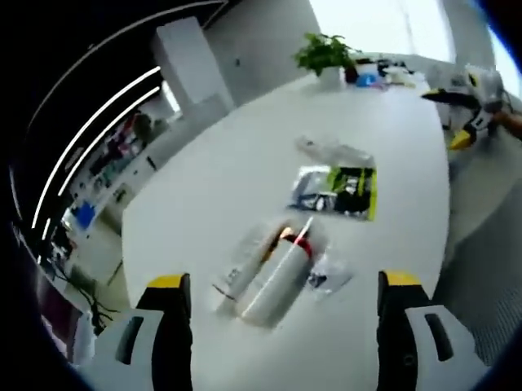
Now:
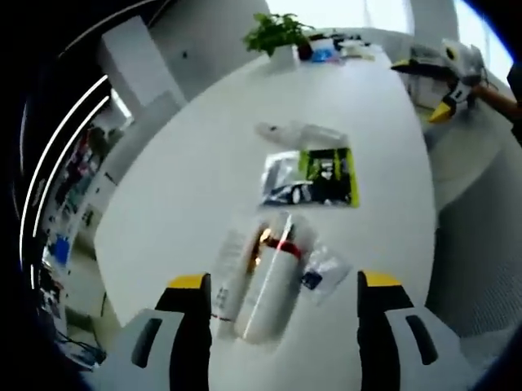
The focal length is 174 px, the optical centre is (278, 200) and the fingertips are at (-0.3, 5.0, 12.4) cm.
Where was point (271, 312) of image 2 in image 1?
[273, 298]
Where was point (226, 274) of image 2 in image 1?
[241, 260]
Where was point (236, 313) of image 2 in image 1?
[240, 294]
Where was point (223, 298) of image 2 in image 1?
[234, 278]
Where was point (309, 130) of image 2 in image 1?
[342, 149]
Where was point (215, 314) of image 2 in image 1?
[223, 290]
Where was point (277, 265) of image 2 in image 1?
[291, 257]
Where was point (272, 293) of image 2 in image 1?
[280, 280]
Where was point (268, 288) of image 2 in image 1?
[278, 275]
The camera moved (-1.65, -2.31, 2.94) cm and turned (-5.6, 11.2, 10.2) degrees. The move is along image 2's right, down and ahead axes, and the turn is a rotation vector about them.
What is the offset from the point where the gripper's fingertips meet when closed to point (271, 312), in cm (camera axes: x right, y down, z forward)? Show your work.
Same point in image 1: (273, 298)
Lens distortion: too large to triangulate
Estimated depth ≈ 16.7 cm
Right of the camera ≈ -0.8 cm
Down from the camera ≈ 12.7 cm
From the fingertips = (right, down, depth) - fingertips = (-0.8, 12.7, 16.7) - (-0.3, 5.0, 12.4) = (-0.5, 7.7, 4.3) cm
Between the fingers? no
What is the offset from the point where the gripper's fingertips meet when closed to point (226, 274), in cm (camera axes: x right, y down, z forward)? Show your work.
Same point in image 1: (241, 260)
Lens distortion: too large to triangulate
Estimated depth ≈ 20.4 cm
Right of the camera ≈ -6.7 cm
Down from the camera ≈ 9.7 cm
From the fingertips = (right, down, depth) - fingertips = (-6.7, 9.7, 20.4) - (-0.3, 5.0, 12.4) = (-6.4, 4.7, 8.0) cm
Between the fingers? no
